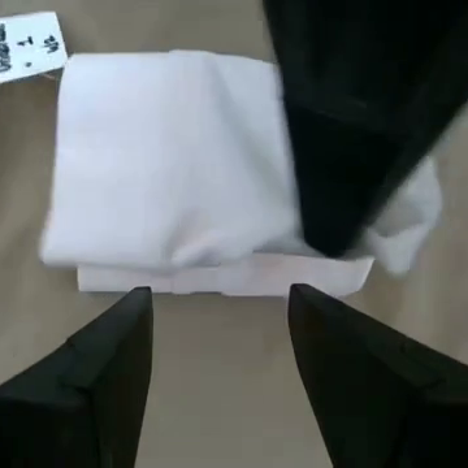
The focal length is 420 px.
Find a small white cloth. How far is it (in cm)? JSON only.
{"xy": [172, 219], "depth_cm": 14.0}
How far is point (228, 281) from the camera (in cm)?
17.7
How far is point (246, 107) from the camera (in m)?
0.150
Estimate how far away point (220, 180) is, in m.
0.140
